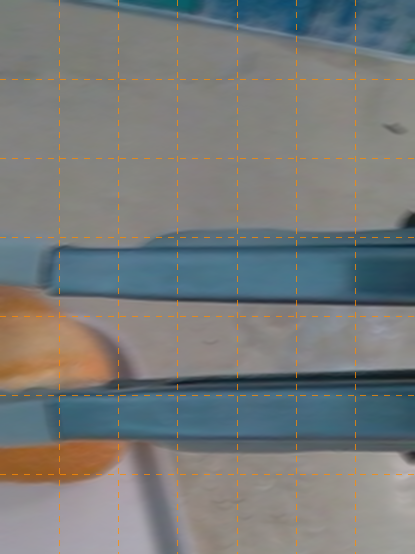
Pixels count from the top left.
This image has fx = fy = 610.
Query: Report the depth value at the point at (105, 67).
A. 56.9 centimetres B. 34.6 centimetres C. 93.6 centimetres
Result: B. 34.6 centimetres
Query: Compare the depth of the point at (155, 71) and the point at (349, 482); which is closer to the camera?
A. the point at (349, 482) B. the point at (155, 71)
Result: A. the point at (349, 482)
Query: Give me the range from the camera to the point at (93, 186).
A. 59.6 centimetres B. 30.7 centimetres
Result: B. 30.7 centimetres
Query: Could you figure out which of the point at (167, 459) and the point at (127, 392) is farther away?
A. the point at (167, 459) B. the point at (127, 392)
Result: A. the point at (167, 459)
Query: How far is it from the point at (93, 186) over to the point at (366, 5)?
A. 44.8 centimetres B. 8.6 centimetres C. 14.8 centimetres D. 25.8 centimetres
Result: D. 25.8 centimetres
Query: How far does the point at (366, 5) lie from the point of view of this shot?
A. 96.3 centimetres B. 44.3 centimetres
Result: B. 44.3 centimetres
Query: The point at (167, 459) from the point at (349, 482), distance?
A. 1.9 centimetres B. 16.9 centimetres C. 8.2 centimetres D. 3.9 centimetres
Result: C. 8.2 centimetres
